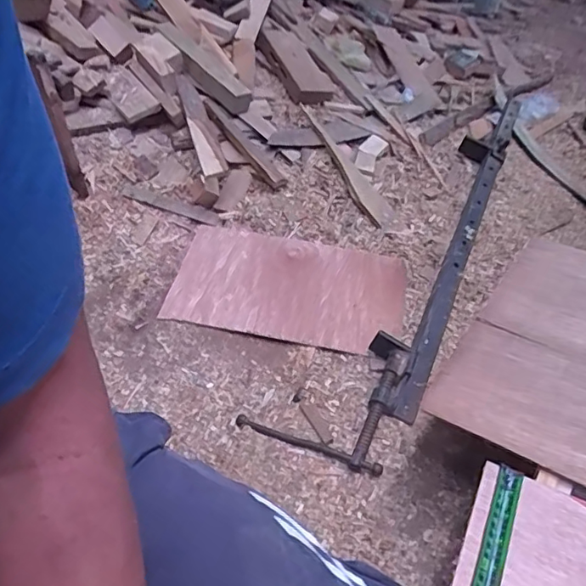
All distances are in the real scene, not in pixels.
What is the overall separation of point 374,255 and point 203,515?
773 mm

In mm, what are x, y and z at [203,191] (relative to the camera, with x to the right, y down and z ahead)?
(-190, -216, 1134)

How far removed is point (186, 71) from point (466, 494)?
1.07m

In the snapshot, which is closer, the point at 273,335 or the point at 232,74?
the point at 273,335

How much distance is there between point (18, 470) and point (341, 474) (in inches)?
21.67

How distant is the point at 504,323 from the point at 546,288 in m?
0.09

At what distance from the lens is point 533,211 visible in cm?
121.8

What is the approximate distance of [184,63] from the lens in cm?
125.0

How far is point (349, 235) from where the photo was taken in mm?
1126

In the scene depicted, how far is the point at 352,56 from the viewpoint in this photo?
5.053ft

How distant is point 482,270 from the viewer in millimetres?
1069

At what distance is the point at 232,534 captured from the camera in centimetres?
36.6

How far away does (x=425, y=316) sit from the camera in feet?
3.12

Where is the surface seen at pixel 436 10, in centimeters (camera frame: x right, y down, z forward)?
(57.3, -113.1, 213.5)

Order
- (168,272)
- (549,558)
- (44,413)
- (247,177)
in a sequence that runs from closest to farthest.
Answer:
(44,413)
(549,558)
(168,272)
(247,177)

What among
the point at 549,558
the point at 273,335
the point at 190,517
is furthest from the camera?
the point at 273,335

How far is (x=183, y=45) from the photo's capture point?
4.256 ft

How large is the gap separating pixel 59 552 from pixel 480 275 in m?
0.96

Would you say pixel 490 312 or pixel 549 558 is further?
pixel 490 312

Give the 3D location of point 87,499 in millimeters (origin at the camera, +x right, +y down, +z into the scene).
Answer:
(-96, 96, 249)

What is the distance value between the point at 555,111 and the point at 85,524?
6.059 ft

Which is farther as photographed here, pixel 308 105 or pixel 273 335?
pixel 308 105

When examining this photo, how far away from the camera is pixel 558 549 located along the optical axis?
47.0 cm
